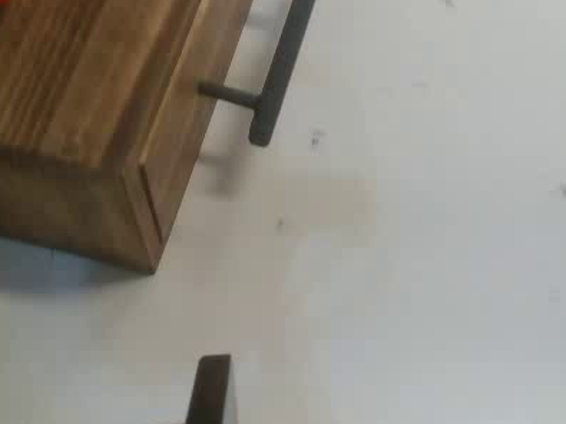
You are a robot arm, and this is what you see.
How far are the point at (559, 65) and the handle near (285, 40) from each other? About 21.9cm.
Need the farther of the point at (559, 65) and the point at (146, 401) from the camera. The point at (559, 65).
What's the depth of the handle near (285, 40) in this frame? About 59.4cm.
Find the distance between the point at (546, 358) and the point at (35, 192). About 33.6cm.
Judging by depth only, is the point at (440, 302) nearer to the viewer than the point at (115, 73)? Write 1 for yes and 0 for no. 0
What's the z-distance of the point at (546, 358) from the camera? About 56.3cm.
